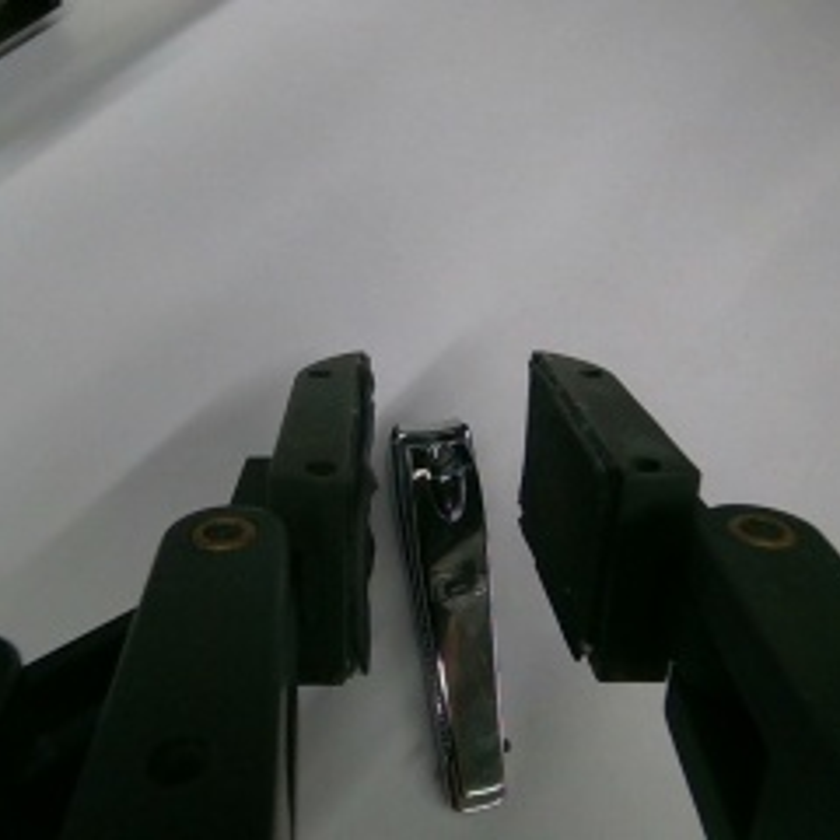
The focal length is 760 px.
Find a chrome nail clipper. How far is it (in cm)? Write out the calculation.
Pixel: (453, 614)
Edges: (417, 621), (486, 613)
Size in pixels = √((486 - 417)² + (621 - 613)²) = 69 px
Real size ≈ 1.1 cm
Depth = focal length · real size / size in pixels = 760 · 1.1 / 69 = 12.1 cm
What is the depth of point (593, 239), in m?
0.14
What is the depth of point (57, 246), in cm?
11.9
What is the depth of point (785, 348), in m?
0.14
